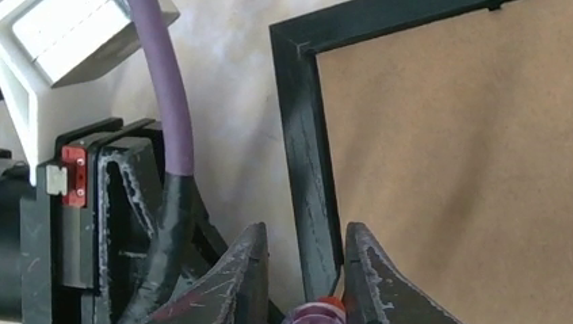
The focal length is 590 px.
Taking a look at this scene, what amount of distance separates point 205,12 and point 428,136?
123mm

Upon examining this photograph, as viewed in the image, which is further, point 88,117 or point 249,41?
point 249,41

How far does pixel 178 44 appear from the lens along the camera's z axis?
28.1 cm

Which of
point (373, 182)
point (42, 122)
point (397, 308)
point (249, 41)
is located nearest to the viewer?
point (397, 308)

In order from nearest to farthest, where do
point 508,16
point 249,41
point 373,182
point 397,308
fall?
point 397,308
point 508,16
point 373,182
point 249,41

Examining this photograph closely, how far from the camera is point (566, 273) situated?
193 millimetres

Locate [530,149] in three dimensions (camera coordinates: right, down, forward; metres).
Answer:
(0.086, -0.004, 0.200)

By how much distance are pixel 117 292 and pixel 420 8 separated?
0.490ft

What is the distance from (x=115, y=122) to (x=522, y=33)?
15.5 cm

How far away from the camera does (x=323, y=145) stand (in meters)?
0.240

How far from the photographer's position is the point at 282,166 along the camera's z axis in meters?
0.252

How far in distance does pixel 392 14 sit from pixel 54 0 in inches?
4.73

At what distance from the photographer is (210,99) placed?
27.2 cm

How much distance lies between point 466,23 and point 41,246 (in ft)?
0.545

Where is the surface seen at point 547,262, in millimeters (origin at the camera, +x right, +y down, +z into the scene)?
(90, 34, 196)

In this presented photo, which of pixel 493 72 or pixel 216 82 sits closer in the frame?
pixel 493 72

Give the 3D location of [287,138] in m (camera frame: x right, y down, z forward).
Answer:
(0.001, -0.010, 0.248)

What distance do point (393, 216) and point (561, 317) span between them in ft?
0.224

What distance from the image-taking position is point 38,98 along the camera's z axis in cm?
18.1

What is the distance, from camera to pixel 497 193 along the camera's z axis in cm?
20.5

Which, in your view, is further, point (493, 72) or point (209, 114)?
point (209, 114)

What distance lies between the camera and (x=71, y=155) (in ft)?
0.619

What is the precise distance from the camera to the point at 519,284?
0.200 meters
